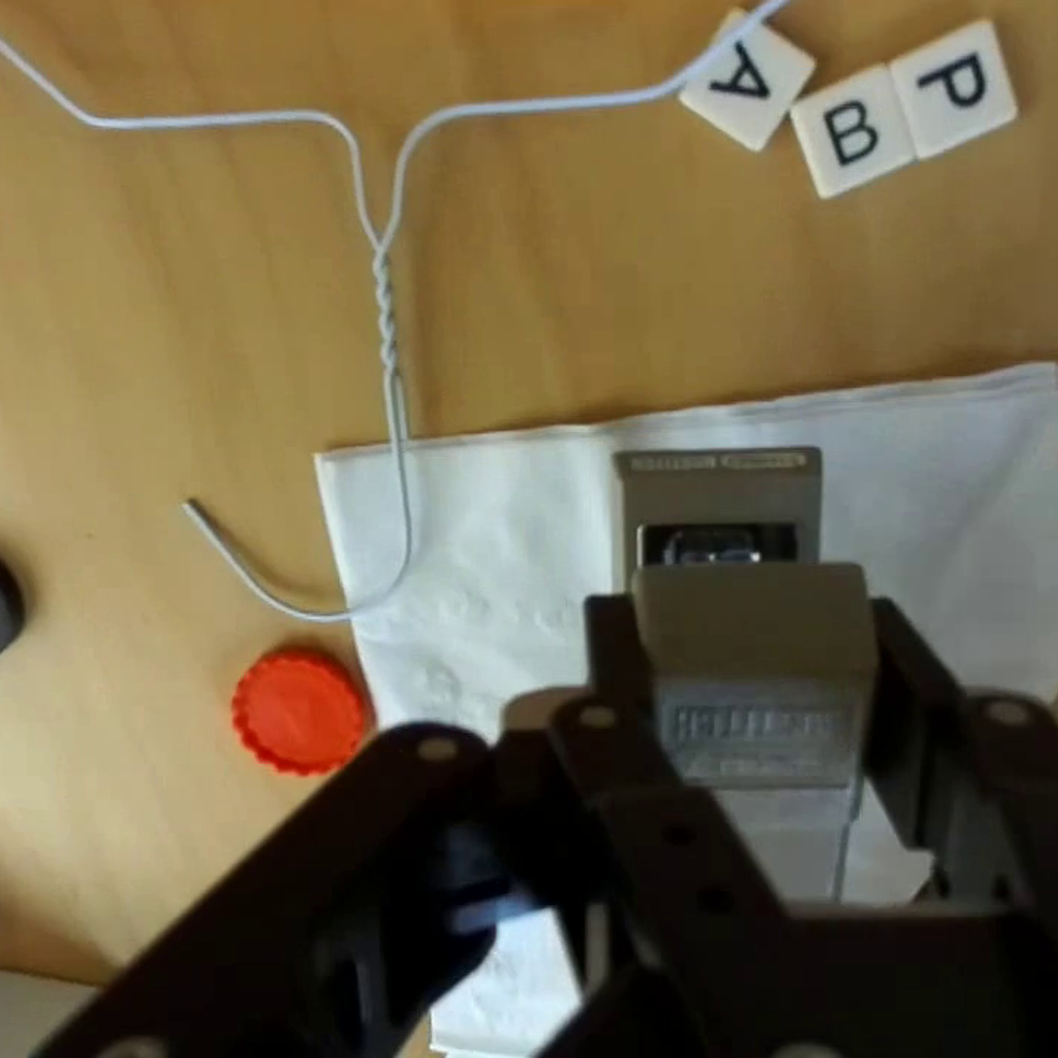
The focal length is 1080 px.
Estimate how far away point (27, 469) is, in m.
0.254
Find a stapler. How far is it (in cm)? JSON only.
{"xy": [720, 485], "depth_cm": 18.0}
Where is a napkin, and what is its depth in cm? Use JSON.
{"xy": [484, 572], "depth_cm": 24.4}
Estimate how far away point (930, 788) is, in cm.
13.3
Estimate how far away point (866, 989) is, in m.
0.083
